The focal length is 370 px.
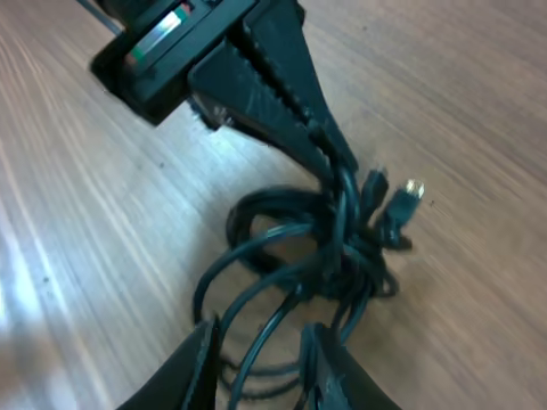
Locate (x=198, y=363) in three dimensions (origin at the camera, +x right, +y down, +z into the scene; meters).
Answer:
(-0.015, 0.031, 0.072)

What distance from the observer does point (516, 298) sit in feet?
0.903

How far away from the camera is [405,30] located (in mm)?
381

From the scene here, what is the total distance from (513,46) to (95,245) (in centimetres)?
43.6

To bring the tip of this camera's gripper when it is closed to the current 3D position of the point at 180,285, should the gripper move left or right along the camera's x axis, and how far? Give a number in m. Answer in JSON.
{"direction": "left", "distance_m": 0.073}

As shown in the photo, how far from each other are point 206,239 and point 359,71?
8.72 inches

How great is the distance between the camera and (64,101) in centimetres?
38.1

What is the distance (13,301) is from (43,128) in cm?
17.4

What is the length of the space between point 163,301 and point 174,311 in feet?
0.043

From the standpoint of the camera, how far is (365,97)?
0.354 meters

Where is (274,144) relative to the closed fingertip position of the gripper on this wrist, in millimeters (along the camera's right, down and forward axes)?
(3, -64, 82)

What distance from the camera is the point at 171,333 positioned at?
284 mm

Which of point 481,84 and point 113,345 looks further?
point 481,84

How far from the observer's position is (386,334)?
27.3 centimetres

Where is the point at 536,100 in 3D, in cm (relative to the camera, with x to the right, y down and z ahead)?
(23.8, -9.5, 33.8)

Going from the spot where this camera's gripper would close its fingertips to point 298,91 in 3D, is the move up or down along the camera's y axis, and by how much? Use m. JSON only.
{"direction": "up", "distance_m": 0.080}

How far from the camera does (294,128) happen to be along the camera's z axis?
0.497ft

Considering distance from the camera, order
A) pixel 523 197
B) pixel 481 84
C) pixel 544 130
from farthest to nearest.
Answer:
pixel 481 84 → pixel 544 130 → pixel 523 197

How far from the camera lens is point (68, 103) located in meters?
0.380

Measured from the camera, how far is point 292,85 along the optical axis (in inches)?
5.77

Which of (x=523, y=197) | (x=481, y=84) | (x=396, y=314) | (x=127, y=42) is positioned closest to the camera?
(x=127, y=42)

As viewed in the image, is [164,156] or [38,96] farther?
[38,96]

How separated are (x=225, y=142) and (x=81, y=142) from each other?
145mm

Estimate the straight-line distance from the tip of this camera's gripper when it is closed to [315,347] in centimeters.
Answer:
1.6

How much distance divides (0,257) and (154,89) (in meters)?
0.284

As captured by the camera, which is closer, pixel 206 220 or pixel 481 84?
pixel 206 220

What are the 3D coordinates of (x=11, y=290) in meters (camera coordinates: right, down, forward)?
(-0.223, 0.073, 0.307)
